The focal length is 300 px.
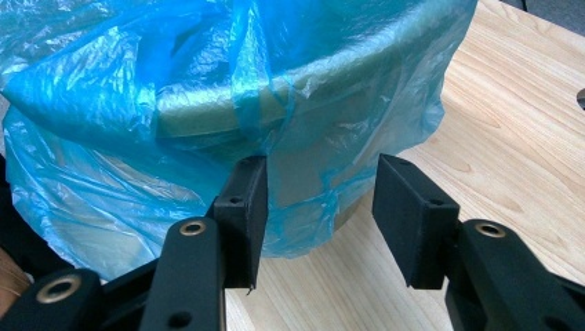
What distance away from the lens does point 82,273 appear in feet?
0.188

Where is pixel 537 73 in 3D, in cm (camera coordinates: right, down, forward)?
(27.3, -10.2, 33.1)

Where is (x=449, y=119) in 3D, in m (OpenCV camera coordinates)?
(0.164, -0.048, 0.311)

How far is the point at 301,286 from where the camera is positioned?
23.8 centimetres

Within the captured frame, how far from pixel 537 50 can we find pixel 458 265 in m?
0.411

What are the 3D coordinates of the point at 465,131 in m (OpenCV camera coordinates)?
(0.175, -0.034, 0.300)

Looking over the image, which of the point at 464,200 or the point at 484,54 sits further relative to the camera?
the point at 484,54

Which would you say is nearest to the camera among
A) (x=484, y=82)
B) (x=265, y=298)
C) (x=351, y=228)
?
(x=265, y=298)

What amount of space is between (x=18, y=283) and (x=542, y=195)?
0.481 meters

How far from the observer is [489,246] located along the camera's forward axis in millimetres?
62

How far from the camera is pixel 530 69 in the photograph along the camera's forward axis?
336 mm

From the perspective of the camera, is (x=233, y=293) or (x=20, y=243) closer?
(x=233, y=293)

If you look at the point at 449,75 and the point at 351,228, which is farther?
the point at 449,75

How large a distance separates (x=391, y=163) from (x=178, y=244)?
0.220 feet

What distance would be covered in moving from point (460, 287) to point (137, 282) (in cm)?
7.3

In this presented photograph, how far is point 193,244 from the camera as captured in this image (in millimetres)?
61

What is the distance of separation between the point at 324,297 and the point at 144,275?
0.192 meters

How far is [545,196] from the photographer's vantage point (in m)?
0.254

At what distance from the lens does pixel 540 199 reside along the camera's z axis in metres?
0.254

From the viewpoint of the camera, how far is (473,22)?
0.393 meters

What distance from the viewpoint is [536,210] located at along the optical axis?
0.249 m

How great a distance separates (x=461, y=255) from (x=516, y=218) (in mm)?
234

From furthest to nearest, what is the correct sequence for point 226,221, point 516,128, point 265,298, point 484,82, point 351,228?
1. point 484,82
2. point 516,128
3. point 351,228
4. point 265,298
5. point 226,221
